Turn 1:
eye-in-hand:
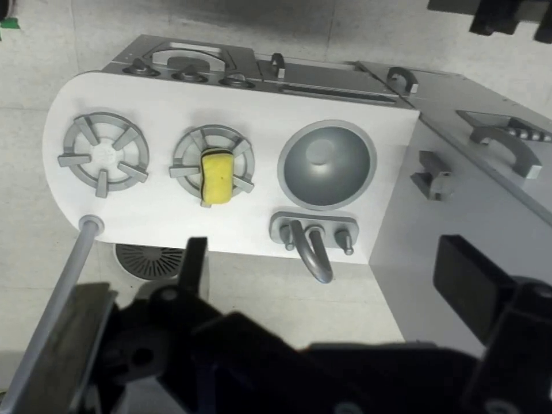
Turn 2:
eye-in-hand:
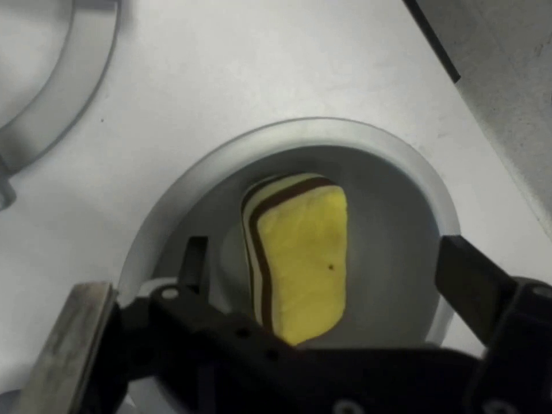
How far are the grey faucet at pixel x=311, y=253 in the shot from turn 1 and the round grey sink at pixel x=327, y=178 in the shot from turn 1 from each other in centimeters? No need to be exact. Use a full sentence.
Measured point to point, the grey faucet at pixel x=311, y=253 in the shot from turn 1 and the round grey sink at pixel x=327, y=178 in the shot from turn 1 are 15 centimetres apart.
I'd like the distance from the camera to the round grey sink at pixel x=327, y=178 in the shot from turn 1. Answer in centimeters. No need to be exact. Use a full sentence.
The camera sees the round grey sink at pixel x=327, y=178 in the shot from turn 1 at a depth of 71 centimetres.
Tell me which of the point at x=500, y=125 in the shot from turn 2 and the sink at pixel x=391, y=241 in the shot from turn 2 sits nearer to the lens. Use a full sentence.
Between the point at x=500, y=125 in the shot from turn 2 and the sink at pixel x=391, y=241 in the shot from turn 2, the one more in the foreground is the sink at pixel x=391, y=241 in the shot from turn 2.
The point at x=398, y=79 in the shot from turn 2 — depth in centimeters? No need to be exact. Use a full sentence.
The distance from the camera to the point at x=398, y=79 in the shot from turn 2 is 18 centimetres.
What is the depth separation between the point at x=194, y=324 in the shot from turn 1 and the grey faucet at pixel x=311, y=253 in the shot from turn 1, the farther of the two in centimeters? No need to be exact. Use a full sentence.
The depth of the grey faucet at pixel x=311, y=253 in the shot from turn 1 minus the depth of the point at x=194, y=324 in the shot from turn 1 comes out to 52 centimetres.
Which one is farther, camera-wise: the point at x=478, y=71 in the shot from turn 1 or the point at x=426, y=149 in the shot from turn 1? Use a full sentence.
Depth comparison of the point at x=478, y=71 in the shot from turn 1 and the point at x=426, y=149 in the shot from turn 1: the farther is the point at x=478, y=71 in the shot from turn 1.
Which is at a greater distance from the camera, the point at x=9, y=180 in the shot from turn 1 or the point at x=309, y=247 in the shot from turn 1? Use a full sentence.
Given the point at x=9, y=180 in the shot from turn 1 and the point at x=309, y=247 in the shot from turn 1, the farther one from the lens is the point at x=9, y=180 in the shot from turn 1.
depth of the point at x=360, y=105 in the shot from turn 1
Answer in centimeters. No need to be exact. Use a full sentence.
Measured from the camera, the point at x=360, y=105 in the shot from turn 1 is 64 centimetres away.
